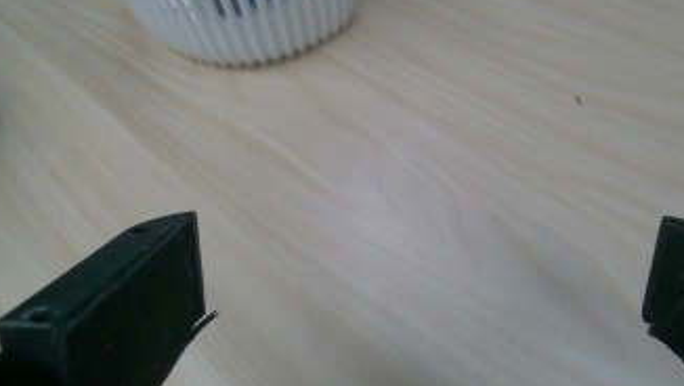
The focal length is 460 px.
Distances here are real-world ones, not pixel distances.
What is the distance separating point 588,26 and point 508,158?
110mm

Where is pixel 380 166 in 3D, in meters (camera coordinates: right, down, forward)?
(0.018, -0.012, 0.204)

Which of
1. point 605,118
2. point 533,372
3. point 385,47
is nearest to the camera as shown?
point 533,372

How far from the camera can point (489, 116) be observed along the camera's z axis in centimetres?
21.3

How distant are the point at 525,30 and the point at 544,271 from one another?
0.486 feet

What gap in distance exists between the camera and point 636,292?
157mm

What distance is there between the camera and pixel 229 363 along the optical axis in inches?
6.37

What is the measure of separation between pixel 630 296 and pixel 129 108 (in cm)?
24.6

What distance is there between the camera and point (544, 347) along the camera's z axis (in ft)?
0.493

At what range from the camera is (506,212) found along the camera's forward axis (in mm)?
182

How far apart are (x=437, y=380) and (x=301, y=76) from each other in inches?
6.52

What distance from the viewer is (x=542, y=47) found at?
23.7cm

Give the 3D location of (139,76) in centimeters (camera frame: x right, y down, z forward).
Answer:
(-11.1, -6.4, 26.0)

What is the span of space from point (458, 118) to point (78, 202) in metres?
0.178

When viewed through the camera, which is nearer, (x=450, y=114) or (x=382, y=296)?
(x=382, y=296)

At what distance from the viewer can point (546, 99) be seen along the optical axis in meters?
0.215

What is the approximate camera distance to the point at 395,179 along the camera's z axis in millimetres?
199

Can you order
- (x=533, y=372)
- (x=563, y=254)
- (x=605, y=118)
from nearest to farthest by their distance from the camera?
(x=533, y=372) < (x=563, y=254) < (x=605, y=118)

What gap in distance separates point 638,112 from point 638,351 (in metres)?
0.116

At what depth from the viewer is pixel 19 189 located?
0.728ft

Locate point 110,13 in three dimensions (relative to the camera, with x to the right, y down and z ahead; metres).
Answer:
(-0.147, -0.114, 0.300)

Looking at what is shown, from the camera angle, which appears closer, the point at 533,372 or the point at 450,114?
the point at 533,372
